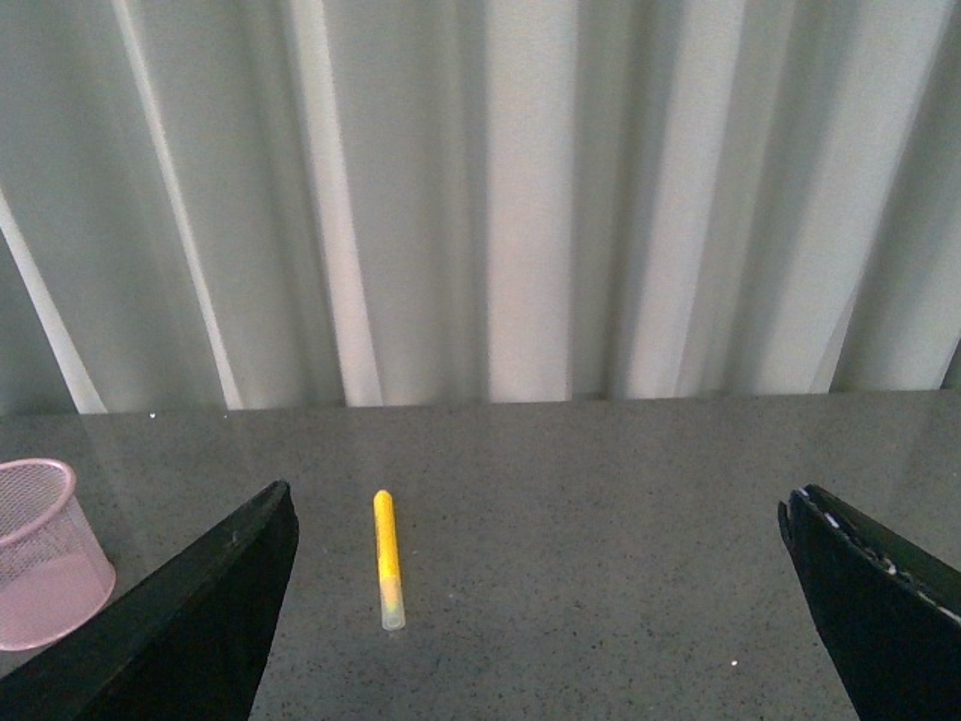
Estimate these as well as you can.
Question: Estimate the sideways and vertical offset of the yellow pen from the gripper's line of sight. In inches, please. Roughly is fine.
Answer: Move 3 in to the left and 11 in down.

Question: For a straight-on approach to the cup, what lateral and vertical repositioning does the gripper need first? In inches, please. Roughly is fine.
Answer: About 11 in to the left and 8 in down.

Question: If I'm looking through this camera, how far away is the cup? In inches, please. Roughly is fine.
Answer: It's about 15 in away.

